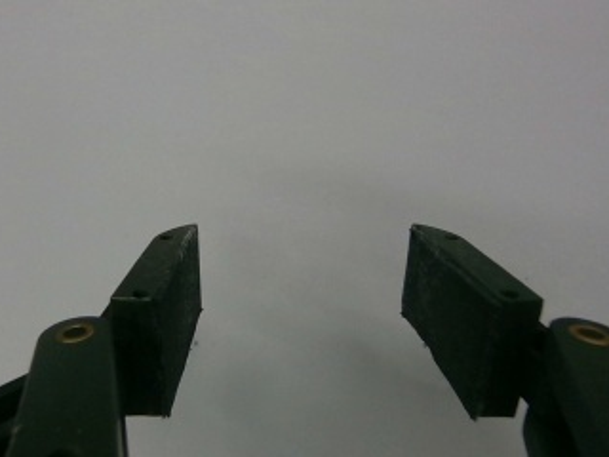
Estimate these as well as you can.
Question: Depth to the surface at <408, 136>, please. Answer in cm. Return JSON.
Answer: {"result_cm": 17.6}

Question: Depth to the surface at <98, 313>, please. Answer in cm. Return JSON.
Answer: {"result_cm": 12.4}

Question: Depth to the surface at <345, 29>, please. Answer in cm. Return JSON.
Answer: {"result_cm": 22.7}

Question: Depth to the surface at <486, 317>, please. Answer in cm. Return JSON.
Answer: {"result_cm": 7.3}

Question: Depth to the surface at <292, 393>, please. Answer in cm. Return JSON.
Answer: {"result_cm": 11.3}

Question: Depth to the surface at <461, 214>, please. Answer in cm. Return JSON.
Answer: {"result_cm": 15.2}

